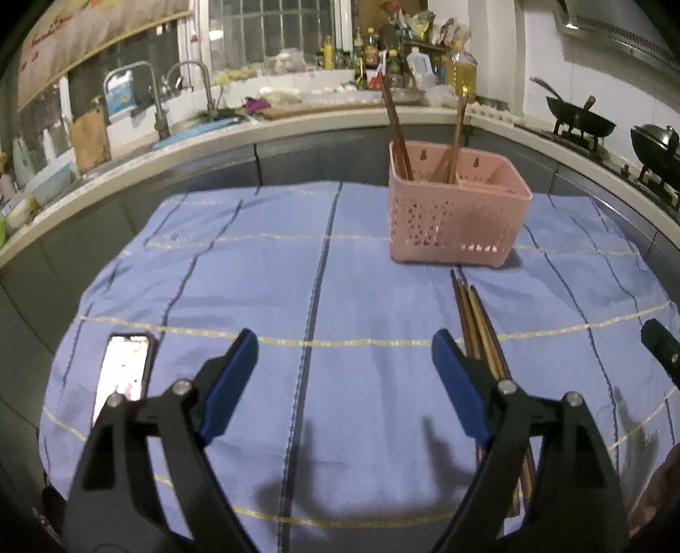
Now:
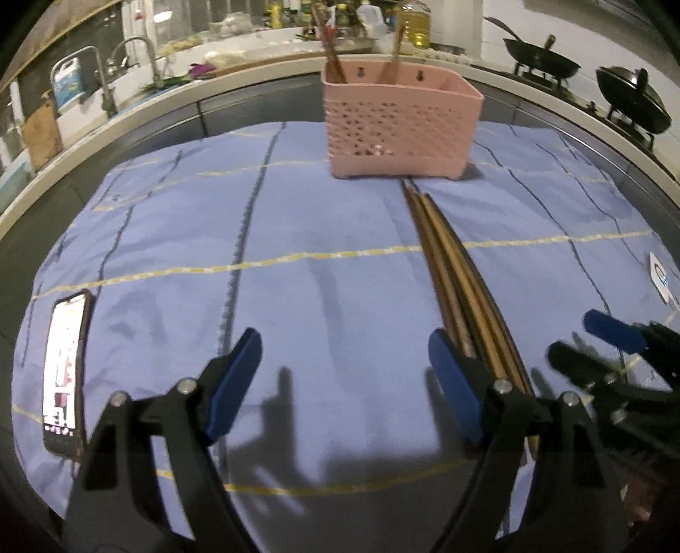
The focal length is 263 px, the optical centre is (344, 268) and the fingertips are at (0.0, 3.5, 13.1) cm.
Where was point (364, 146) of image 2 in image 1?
[422, 237]
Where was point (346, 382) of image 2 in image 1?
[394, 452]
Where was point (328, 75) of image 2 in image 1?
[395, 161]
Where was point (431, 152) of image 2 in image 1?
[480, 246]
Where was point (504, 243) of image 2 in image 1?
[531, 334]
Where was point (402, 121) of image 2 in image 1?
[459, 218]
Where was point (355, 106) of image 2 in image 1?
[420, 203]
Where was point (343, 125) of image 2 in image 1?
[408, 218]
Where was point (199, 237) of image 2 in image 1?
[269, 306]
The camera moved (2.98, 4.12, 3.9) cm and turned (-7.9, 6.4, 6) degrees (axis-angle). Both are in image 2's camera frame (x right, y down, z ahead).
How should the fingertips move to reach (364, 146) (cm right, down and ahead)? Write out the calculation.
Same point in image 1: (422, 237)
Lens distortion: too large to triangulate
Estimated depth ~ 23.9 cm
Right of the camera ~ 1.9 cm
Down from the camera ~ -12.1 cm
Offset = (right, down, depth) - fingertips = (1.9, -12.1, 23.9) - (0.0, 3.5, 13.1) = (1.9, -15.6, 10.8) cm
Would the fingertips close on that exact spot? no
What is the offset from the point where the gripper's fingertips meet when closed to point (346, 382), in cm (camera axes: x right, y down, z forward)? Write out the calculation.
Same point in image 1: (394, 452)
Lens distortion: too large to triangulate
Estimated depth ~ 13.9 cm
Right of the camera ~ 0.1 cm
Down from the camera ~ 6.4 cm
Offset = (right, down, depth) - fingertips = (0.1, 6.4, 13.9) - (0.0, 3.5, 13.1) = (0.1, 2.9, 0.8) cm
Would the fingertips close on that exact spot? no
